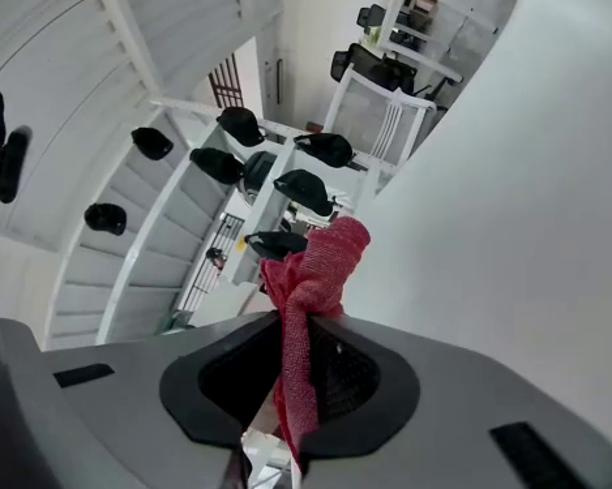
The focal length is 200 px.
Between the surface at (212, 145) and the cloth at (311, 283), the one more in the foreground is the cloth at (311, 283).
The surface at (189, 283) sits 1211 millimeters from the camera.
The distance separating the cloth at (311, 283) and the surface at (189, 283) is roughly 1375 millimeters.
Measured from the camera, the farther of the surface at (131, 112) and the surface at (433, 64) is the surface at (131, 112).
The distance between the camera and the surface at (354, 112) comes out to 835 millimeters.
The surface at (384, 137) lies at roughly 899 millimeters from the camera.
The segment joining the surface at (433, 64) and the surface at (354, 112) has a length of 1025 millimeters.
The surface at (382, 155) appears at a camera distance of 933 millimeters.
